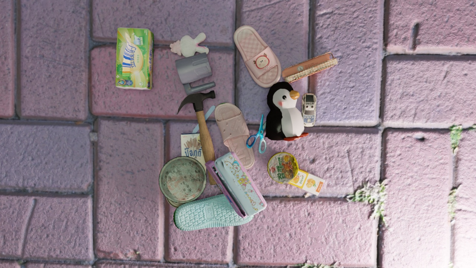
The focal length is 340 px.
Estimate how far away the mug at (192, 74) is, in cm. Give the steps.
Opposite edges: (189, 56), (199, 91)
Physical size across the line of sight ≈ 12.2 cm
Apparent size = √((199 − 189)² + (91 − 56)²) = 36 px
Distance from the camera = focal length × physical size / apparent size = 340 × 12.2 / 36 = 115.2 cm
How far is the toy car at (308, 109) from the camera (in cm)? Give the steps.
Opposite edges: (309, 93), (309, 126)
Physical size across the line of sight ≈ 11.4 cm
Apparent size = 126 − 93 = 33 px
Distance from the camera = focal length × physical size / apparent size = 340 × 11.4 / 33 = 117.5 cm
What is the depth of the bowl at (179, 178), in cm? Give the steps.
Opposite edges: (177, 156), (177, 207)
Physical size across the line of sight ≈ 16.5 cm
Apparent size = 207 − 156 = 51 px
Distance from the camera = focal length × physical size / apparent size = 340 × 16.5 / 51 = 110.0 cm
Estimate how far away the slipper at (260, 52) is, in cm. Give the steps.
Opposite edges: (241, 26), (273, 84)
Physical size across the line of sight ≈ 21.9 cm
Apparent size = √((273 − 241)² + (84 − 26)²) = 66 px
Distance from the camera = focal length × physical size / apparent size = 340 × 21.9 / 66 = 112.8 cm
